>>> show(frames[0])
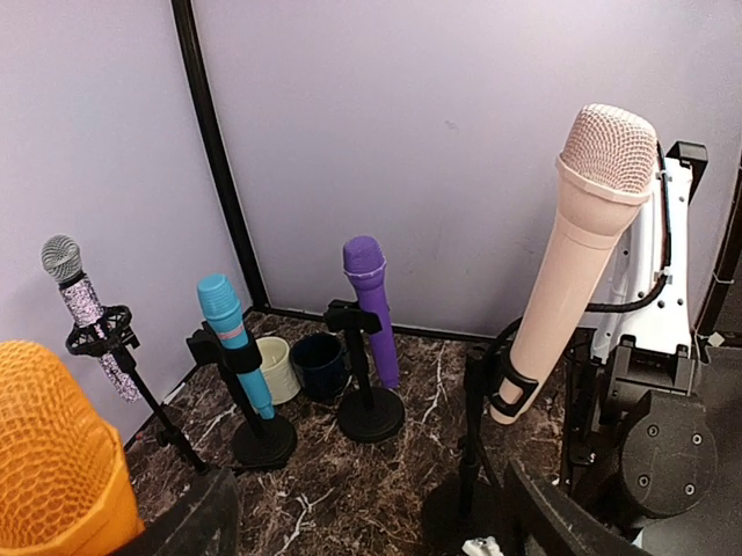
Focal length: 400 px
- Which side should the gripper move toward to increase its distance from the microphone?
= left
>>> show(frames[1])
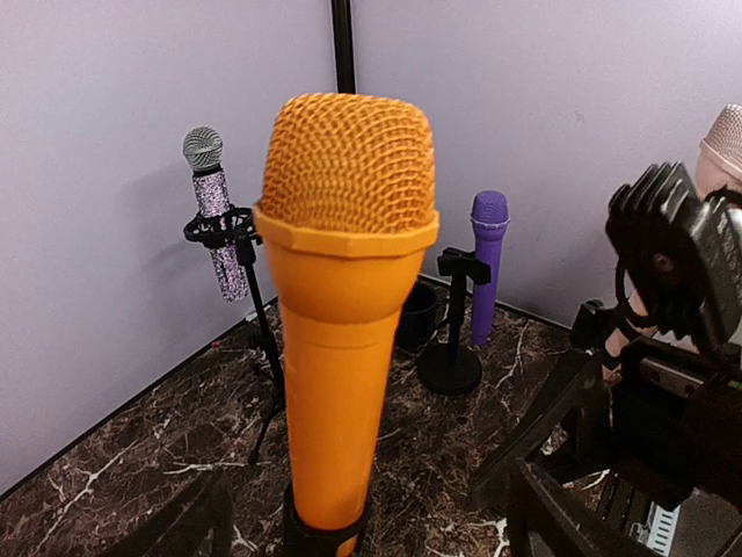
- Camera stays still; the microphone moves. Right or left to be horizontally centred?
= left
